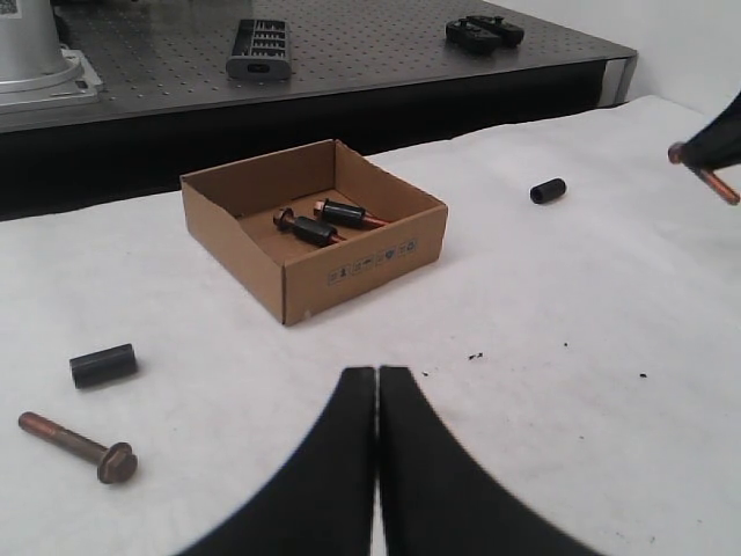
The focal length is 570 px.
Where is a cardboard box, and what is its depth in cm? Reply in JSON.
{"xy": [296, 278], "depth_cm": 37.3}
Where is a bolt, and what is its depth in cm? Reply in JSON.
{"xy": [117, 462], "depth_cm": 27.0}
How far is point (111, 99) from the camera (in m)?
0.537
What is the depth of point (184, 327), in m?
0.370
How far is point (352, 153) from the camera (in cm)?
50.2
